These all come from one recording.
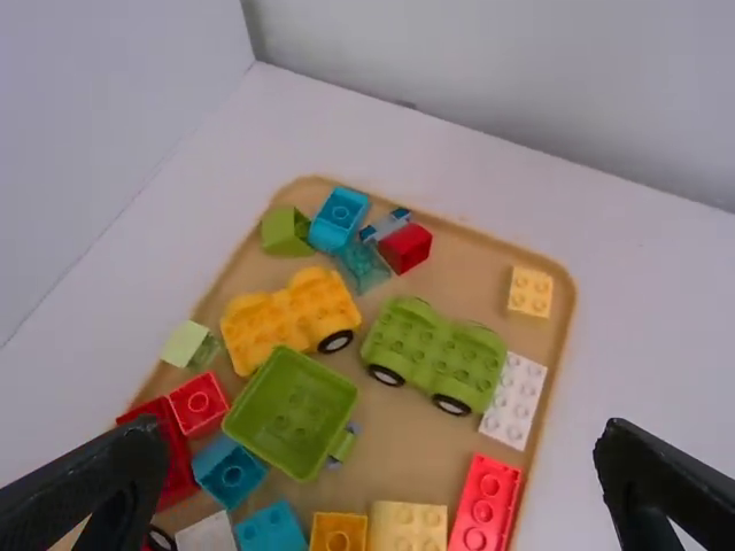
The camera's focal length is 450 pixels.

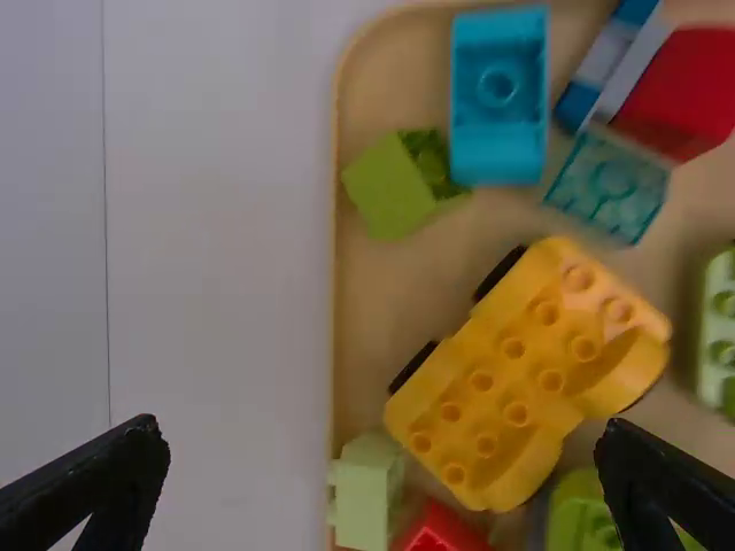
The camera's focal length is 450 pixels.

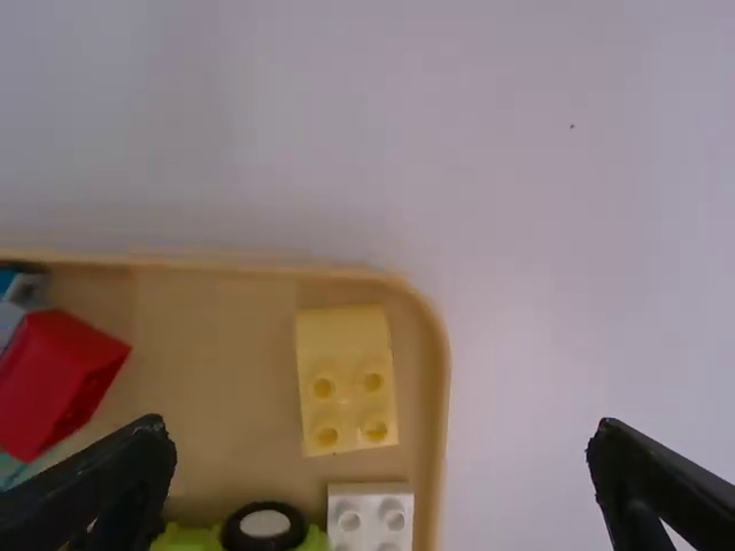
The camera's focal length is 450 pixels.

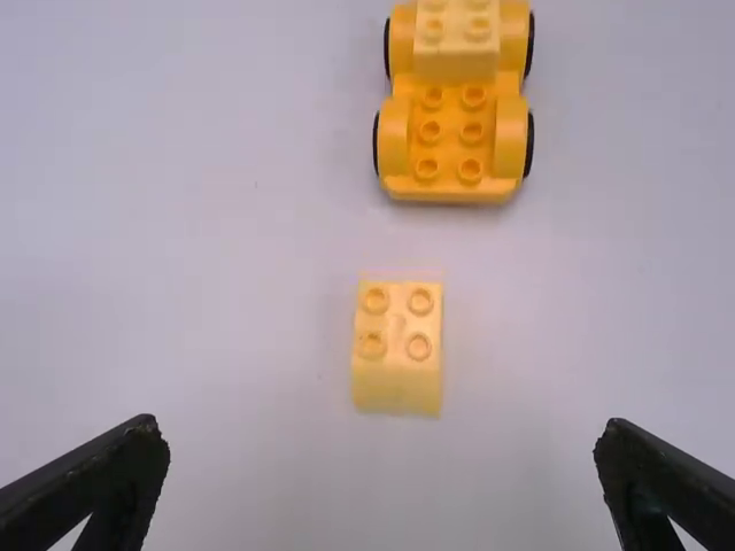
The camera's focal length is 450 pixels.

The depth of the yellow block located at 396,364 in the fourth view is 155mm.
